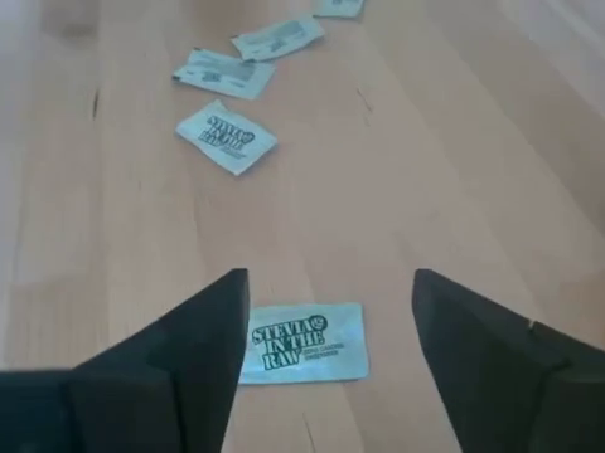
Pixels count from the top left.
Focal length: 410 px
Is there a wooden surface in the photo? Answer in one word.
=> Yes
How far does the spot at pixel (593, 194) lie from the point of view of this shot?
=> 8.1 inches
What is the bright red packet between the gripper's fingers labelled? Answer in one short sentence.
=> The packet between the fingers is pale blue-green, not bright red, and it is labelled "Stevia in the Raw".
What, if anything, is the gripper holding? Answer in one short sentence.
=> The gripper isn't holding anything; its fingers are open.
